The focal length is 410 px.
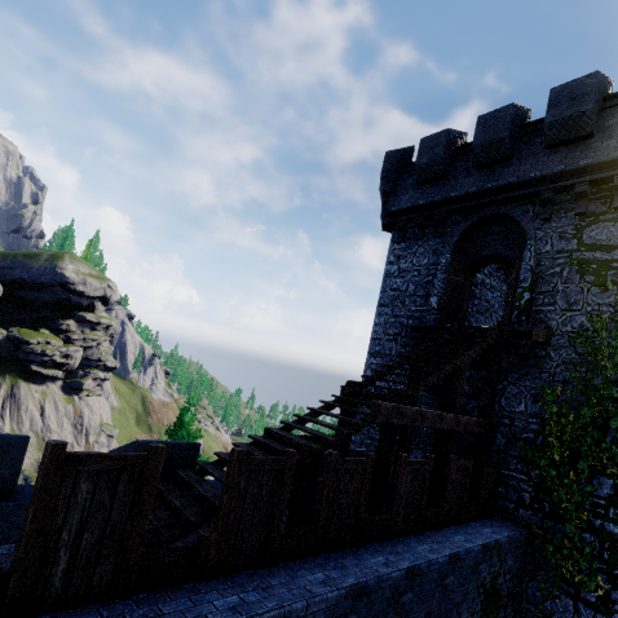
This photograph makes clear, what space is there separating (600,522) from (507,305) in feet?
21.8

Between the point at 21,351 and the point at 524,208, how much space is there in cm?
8097

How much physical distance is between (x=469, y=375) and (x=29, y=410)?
264 feet

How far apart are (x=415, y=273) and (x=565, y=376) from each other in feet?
23.1

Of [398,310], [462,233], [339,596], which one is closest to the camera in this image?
[339,596]

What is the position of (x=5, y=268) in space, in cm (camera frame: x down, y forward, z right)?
(-642, 7599, -5055)

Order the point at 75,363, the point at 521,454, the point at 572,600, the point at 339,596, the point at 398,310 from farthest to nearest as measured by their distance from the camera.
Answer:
1. the point at 75,363
2. the point at 398,310
3. the point at 521,454
4. the point at 572,600
5. the point at 339,596

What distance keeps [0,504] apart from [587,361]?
12805 millimetres

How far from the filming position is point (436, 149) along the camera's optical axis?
15.9 metres

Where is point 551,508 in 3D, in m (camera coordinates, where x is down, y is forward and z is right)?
(5.25, 9.91, 6.38)

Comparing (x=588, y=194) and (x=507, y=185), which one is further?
(x=507, y=185)

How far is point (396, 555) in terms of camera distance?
7090 millimetres

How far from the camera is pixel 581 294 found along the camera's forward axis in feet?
36.2

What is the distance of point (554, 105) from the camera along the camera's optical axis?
12385mm

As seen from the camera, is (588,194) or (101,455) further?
(588,194)

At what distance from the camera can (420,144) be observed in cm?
1665

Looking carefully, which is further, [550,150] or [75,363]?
[75,363]

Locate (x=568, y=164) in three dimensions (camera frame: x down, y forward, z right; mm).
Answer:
(-4263, 11984, 7756)

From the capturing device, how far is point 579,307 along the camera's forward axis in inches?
432

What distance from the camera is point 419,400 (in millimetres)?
14404

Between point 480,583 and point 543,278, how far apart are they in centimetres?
859

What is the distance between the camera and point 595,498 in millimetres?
9333

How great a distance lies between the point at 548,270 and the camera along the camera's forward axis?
39.3ft
